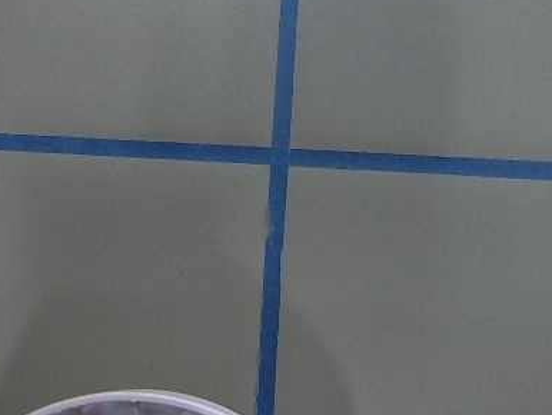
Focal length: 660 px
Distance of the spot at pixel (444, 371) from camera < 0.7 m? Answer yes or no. yes
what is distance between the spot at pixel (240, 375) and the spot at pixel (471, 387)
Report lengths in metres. 0.123
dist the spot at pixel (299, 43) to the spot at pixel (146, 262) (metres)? 0.152
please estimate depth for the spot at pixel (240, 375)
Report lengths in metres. 0.370
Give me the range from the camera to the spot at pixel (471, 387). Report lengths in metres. 0.371
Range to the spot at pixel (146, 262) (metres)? 0.371
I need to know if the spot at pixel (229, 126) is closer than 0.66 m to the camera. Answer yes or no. yes
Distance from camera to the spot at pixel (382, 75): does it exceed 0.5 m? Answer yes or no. no
